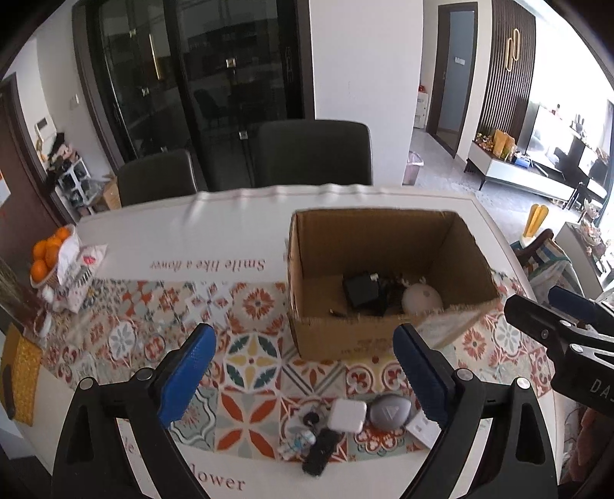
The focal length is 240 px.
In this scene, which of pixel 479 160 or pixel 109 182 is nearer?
pixel 109 182

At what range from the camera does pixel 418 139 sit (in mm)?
2588

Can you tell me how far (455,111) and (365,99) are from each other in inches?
102.90

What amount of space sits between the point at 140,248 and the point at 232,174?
123.9 cm

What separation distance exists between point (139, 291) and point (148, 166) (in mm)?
460

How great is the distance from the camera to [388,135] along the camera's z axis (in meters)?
1.222

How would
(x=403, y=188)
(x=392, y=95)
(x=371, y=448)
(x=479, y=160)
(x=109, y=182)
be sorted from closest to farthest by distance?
(x=371, y=448) → (x=403, y=188) → (x=392, y=95) → (x=109, y=182) → (x=479, y=160)

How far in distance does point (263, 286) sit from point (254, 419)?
223 millimetres

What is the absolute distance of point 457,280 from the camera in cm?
28.6

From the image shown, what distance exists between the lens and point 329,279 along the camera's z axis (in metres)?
0.390

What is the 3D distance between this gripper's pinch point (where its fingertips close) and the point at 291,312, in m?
0.080

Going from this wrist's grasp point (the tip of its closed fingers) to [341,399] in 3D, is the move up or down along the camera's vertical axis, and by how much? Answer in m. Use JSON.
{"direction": "down", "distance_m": 0.139}

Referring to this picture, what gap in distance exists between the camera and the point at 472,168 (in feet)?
6.313

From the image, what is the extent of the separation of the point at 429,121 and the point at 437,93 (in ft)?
1.643

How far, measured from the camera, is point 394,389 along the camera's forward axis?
28.0 centimetres

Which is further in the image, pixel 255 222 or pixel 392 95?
pixel 392 95

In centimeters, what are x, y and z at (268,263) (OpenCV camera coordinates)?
(-6.8, 0.4, 43.7)

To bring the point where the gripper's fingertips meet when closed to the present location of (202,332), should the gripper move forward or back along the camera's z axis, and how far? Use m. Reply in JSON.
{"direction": "back", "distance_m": 0.030}

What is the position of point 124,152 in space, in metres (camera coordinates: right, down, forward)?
(-1.416, -0.858, 1.309)

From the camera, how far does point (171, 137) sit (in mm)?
1326

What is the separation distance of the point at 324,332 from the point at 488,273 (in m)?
0.203

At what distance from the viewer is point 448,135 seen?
2.664m

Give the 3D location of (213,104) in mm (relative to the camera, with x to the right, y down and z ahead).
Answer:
(-569, -974, 1153)

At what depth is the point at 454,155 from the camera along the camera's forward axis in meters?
2.215

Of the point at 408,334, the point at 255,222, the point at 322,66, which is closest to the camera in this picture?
the point at 408,334

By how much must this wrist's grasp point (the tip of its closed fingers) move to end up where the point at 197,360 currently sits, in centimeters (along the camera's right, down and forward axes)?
(-4.7, 0.9, -4.1)

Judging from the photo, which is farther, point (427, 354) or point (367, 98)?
point (367, 98)
